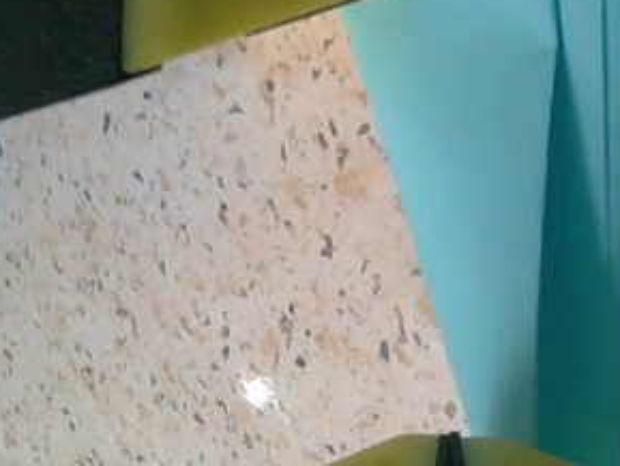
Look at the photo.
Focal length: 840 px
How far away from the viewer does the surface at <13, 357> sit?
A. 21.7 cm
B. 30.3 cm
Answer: A
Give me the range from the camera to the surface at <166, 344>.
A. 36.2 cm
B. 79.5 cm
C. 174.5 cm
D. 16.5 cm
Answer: D
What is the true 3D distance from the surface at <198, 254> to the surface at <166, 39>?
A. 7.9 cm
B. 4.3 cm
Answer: A
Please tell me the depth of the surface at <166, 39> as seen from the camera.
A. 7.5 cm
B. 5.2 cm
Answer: A
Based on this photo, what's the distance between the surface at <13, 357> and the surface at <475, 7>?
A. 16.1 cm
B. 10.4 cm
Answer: A
